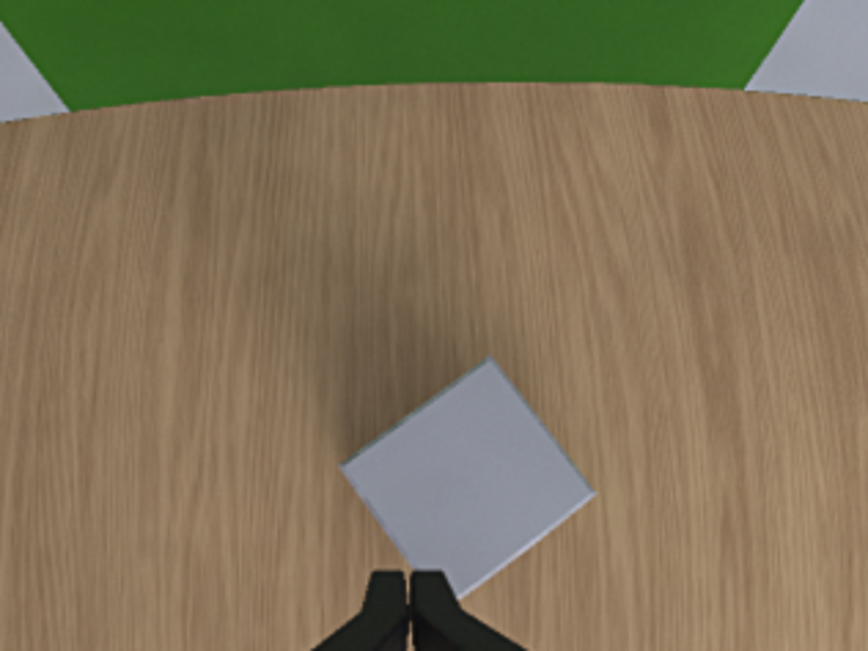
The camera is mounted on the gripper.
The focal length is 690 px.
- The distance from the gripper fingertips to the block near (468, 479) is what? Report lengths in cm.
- About 4.7 cm.
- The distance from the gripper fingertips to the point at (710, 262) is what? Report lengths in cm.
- About 17.4 cm.
